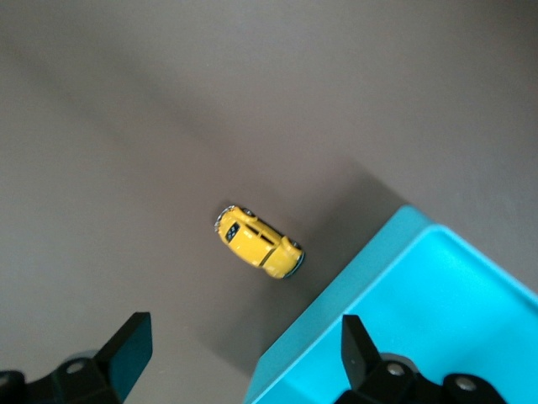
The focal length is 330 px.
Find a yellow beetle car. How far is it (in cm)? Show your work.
Location: (256, 243)
Endpoints: (218, 215), (296, 269)
Span in pixels = √((296 − 218)² + (269 − 215)²) = 95 px
Physical span ≈ 11.6 cm
Depth = focal length × physical span / span in pixels = 330 × 11.6 / 95 = 40.3 cm
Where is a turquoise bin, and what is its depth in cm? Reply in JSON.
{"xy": [435, 305], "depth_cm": 40.5}
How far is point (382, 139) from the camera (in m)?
0.363
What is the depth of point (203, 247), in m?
0.433
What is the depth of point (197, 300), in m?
0.459
